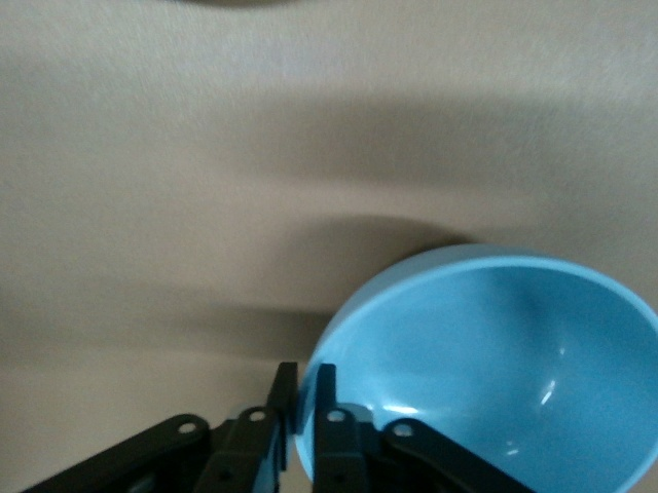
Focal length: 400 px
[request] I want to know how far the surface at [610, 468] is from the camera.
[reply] 15.7 cm
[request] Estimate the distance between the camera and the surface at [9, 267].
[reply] 18.2 cm
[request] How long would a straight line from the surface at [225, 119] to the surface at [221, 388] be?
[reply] 13.4 cm
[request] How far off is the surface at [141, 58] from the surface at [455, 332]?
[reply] 17.8 cm
